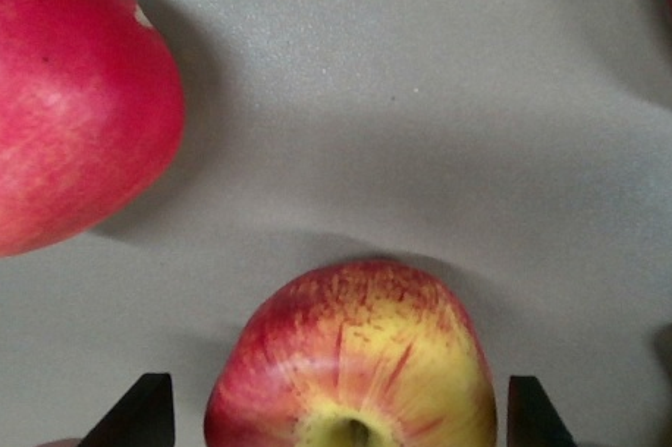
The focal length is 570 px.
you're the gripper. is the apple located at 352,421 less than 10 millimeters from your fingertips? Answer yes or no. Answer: no
